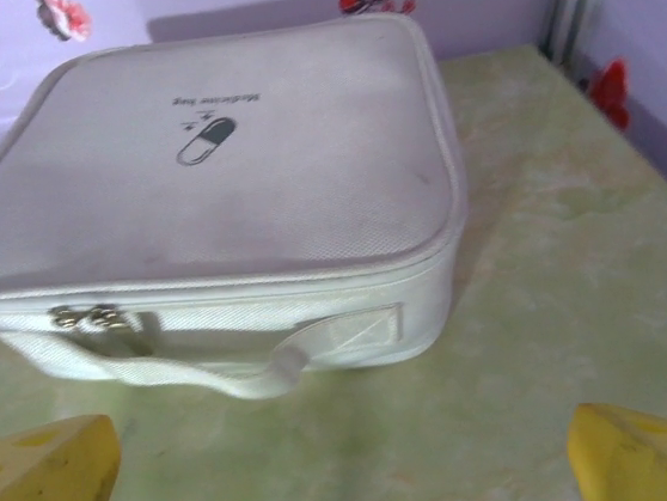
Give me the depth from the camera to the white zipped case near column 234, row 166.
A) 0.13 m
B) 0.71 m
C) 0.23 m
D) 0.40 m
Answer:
C
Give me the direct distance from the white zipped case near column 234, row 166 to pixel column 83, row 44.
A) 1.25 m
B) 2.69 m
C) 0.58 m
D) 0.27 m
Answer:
D
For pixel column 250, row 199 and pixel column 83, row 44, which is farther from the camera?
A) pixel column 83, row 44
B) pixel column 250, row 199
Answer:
A
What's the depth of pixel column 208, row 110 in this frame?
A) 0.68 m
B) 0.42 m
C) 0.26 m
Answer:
C
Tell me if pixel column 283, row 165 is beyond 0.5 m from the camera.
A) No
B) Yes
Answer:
A
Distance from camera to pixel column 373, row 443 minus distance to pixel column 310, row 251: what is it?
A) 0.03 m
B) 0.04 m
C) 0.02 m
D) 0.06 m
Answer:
B
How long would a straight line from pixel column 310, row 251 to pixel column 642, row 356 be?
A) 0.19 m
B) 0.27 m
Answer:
A
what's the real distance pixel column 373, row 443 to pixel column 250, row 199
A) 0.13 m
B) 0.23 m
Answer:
A
